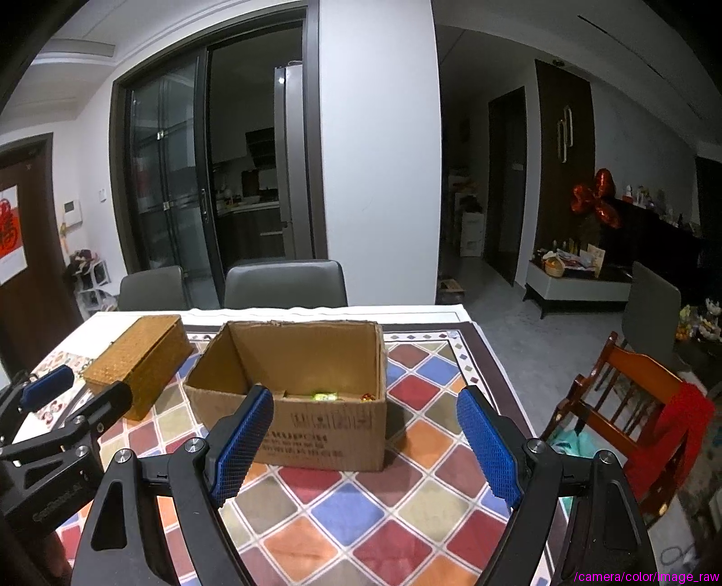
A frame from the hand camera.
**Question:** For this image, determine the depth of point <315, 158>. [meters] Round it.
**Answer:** 1.2 meters

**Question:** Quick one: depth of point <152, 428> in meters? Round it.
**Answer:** 0.4 meters

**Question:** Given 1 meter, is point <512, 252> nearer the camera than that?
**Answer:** No

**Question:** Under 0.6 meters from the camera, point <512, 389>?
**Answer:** Yes

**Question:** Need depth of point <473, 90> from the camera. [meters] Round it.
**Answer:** 2.6 meters

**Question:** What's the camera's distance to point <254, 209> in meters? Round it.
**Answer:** 3.2 meters

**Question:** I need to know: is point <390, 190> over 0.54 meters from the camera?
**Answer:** Yes

